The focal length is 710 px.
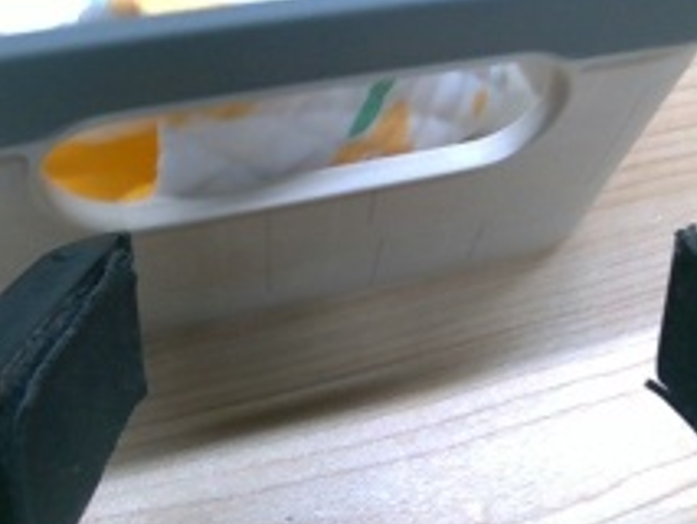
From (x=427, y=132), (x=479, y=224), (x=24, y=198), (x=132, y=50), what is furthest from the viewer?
(x=479, y=224)

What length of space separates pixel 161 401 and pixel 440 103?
87 mm

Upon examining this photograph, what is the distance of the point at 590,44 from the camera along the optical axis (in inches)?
4.34

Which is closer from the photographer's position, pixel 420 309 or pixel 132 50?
pixel 132 50

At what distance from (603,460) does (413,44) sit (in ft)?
0.338

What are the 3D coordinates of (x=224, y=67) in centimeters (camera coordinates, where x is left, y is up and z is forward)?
(1.7, 2.6, 9.4)

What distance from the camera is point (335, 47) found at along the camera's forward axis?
0.097 meters

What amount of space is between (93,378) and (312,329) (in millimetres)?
89

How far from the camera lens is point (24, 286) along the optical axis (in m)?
0.080

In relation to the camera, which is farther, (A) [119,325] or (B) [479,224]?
(B) [479,224]

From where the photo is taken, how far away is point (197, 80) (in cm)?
9.4

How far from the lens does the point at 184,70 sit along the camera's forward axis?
9.2 centimetres

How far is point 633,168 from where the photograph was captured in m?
0.206

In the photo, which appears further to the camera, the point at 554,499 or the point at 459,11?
the point at 554,499

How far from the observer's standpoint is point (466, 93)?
0.424ft

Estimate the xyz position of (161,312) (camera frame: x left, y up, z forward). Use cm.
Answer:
(4.1, -1.1, 15.4)

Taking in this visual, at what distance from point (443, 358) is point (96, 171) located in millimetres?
90

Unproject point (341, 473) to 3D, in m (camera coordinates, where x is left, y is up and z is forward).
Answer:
(0.001, -0.044, 0.150)

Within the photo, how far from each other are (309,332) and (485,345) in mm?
42

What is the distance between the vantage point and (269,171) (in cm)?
12.2

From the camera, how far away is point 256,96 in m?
0.100

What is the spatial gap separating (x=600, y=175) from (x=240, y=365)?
9.1 centimetres

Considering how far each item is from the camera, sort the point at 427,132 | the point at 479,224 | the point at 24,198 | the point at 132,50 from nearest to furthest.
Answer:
the point at 132,50 → the point at 24,198 → the point at 427,132 → the point at 479,224
